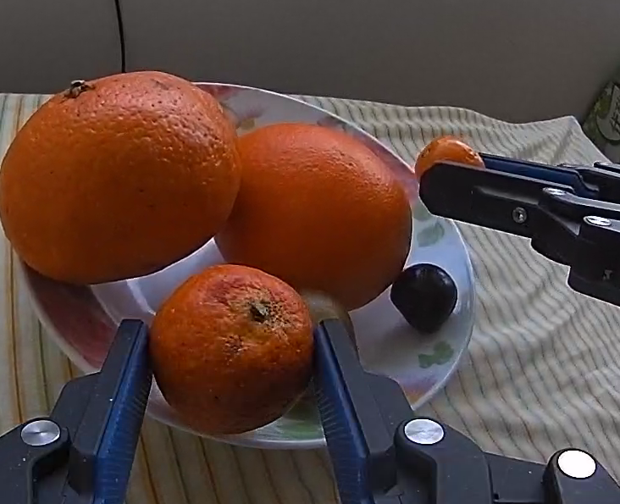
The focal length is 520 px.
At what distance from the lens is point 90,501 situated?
0.225 ft

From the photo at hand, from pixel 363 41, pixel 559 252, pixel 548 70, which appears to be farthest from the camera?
pixel 548 70

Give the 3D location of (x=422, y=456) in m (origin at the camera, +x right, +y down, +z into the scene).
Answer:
(0.019, 0.033, 0.079)

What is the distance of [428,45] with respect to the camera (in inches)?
22.11

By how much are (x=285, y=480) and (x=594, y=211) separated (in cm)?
12.4

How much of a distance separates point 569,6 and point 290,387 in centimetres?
70.2

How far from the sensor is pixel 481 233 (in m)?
0.288

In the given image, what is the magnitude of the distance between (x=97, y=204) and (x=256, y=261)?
0.209 ft

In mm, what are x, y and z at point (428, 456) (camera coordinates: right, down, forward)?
(20, 33, 78)

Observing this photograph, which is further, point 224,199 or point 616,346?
point 616,346

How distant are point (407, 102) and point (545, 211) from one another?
51.0 cm

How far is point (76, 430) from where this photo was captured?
7.9cm

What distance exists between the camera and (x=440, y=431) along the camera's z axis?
0.084 m

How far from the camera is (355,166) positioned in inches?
6.74

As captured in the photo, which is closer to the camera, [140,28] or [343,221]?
[343,221]

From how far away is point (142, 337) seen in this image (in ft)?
0.359

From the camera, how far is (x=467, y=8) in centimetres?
54.0

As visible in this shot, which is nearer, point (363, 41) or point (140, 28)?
point (140, 28)

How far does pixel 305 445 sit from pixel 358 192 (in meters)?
0.080

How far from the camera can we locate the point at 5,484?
0.204 feet

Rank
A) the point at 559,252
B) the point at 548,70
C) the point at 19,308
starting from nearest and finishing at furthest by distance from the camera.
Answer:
1. the point at 559,252
2. the point at 19,308
3. the point at 548,70

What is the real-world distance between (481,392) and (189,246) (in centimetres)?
14.3

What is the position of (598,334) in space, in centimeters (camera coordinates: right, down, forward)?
(16.4, 4.9, 26.0)
